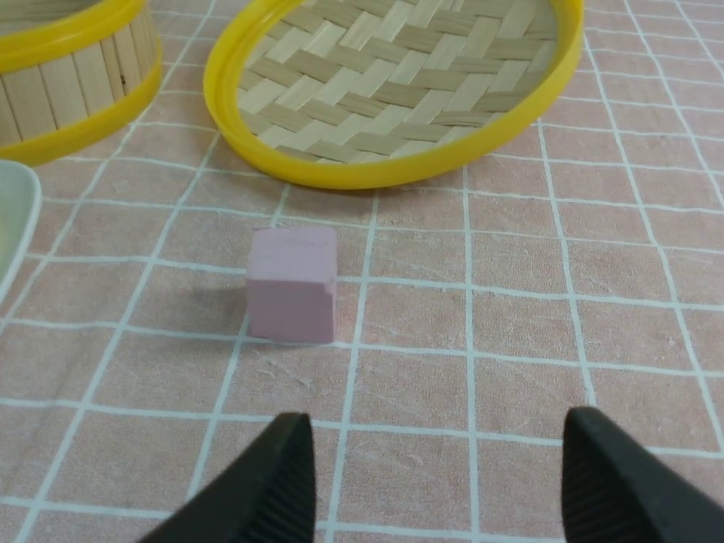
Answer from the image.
What's the actual width across the pink cube? In cm, please. Round it. Reply in plain English.
Answer: My estimate is 3 centimeters.
